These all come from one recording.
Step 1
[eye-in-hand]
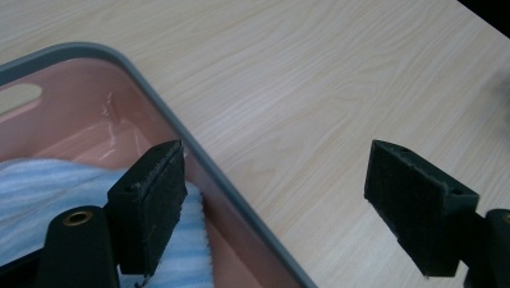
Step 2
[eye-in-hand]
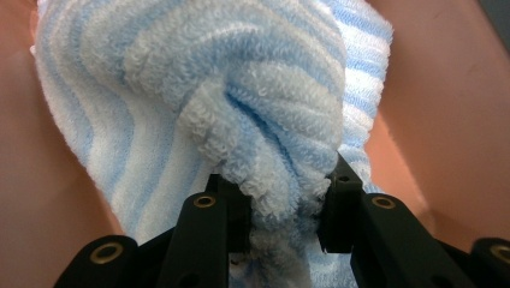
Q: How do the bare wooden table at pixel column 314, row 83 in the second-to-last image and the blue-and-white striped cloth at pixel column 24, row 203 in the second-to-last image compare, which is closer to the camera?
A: the blue-and-white striped cloth
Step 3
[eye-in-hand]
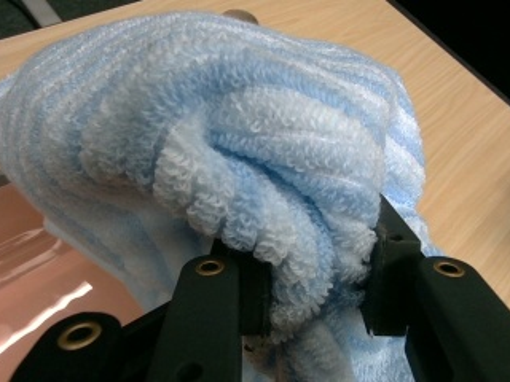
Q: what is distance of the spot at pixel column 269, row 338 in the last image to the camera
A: 8.0 centimetres
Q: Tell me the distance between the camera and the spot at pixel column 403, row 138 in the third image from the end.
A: 31.7 centimetres
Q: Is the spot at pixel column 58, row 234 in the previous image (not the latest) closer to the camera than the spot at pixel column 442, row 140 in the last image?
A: yep
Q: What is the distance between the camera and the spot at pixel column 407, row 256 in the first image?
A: 25.7 centimetres
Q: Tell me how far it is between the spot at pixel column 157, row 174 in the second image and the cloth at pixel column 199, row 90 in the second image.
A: 4.0 centimetres
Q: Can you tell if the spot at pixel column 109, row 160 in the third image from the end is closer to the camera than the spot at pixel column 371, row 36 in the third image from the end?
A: yep
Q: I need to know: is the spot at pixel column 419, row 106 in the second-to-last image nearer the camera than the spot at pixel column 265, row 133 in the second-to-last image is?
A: nope
